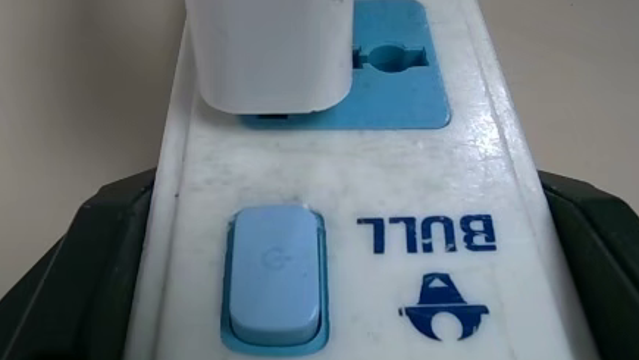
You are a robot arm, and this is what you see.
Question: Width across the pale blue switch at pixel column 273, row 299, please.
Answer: Something like 1.1 cm.

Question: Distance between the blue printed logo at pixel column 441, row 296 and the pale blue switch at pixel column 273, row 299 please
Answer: roughly 2.1 cm

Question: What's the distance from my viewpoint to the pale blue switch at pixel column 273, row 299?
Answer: About 6.9 cm.

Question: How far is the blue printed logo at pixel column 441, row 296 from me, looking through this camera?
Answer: It's about 7.2 cm away.

